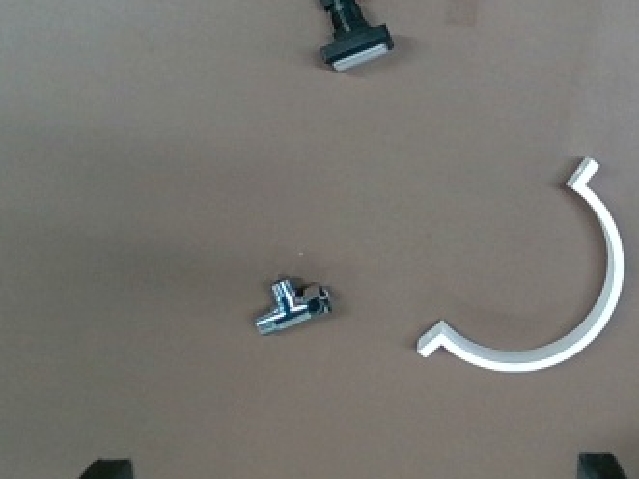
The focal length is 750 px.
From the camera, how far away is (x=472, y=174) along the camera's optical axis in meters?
0.554

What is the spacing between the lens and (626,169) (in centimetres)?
53.6

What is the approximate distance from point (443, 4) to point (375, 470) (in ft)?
1.205

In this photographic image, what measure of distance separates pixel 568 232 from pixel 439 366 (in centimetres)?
14.4

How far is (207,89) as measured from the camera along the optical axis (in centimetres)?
57.2

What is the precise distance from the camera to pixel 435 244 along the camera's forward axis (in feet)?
1.866

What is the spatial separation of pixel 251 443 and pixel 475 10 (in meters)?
0.381

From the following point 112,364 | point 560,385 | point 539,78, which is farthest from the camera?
point 112,364

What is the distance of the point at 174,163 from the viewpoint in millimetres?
587

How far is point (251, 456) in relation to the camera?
2.046 ft

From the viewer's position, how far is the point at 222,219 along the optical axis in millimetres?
590

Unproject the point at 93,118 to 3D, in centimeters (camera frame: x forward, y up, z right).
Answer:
(59.0, 9.3, -17.1)

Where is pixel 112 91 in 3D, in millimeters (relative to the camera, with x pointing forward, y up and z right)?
(584, 113, -155)

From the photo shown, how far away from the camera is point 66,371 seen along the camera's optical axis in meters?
0.632

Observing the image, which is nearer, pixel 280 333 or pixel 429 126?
pixel 429 126

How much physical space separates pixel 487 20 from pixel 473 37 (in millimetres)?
16

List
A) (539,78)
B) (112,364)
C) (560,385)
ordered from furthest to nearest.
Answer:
1. (112,364)
2. (560,385)
3. (539,78)

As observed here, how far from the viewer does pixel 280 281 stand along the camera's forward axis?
0.590m

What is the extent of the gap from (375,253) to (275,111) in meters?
0.133

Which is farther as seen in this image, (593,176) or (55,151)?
(55,151)

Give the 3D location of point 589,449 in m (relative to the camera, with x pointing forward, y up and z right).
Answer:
(0.581, -0.166, 0.214)

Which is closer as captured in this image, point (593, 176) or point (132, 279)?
point (593, 176)

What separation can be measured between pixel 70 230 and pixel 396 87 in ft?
0.911
